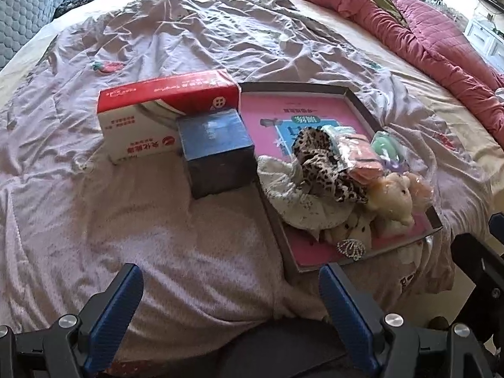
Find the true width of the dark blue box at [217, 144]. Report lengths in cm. ~7.3 centimeters
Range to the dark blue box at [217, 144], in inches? ~10.8 inches
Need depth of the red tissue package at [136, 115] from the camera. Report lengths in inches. ~11.1 inches
